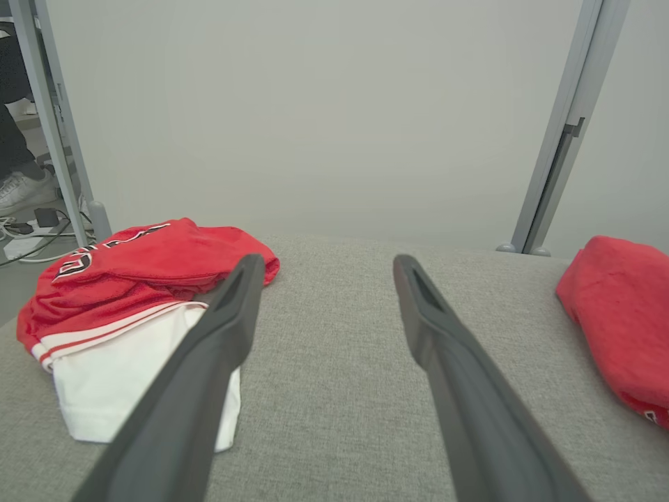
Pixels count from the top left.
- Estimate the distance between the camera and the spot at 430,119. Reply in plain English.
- I'd say 61.6 cm.
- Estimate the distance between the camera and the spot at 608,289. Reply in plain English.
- I'd say 26.1 cm.
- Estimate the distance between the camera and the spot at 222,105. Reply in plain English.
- I'd say 66.4 cm.
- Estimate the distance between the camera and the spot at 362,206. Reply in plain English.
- I'd say 72.0 cm.
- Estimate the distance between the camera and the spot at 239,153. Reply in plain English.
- I'd say 70.5 cm.
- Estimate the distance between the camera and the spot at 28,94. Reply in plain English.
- I'd say 119.9 cm.
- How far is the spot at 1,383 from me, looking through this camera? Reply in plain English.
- 23.6 cm, roughly.
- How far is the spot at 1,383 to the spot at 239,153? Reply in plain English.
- They're about 55.7 cm apart.
